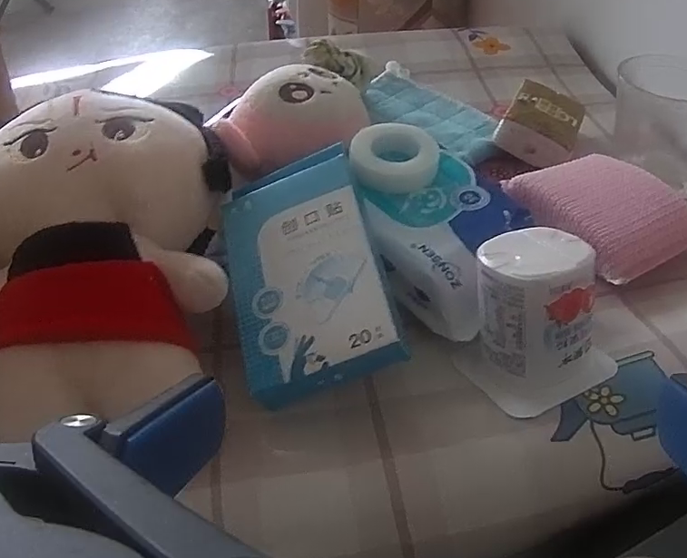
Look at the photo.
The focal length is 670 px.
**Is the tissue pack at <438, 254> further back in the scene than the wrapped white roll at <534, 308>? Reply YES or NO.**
YES

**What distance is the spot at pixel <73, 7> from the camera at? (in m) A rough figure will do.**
About 2.02 m from the camera.

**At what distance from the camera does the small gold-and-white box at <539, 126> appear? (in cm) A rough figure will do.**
I'd estimate 43 cm.

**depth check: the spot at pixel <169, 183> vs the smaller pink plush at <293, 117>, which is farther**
I think the smaller pink plush at <293, 117>.

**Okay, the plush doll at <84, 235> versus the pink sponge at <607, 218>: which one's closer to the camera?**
Going with the plush doll.

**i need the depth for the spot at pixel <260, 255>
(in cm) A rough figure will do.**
The camera is 31 cm from the spot at pixel <260, 255>.

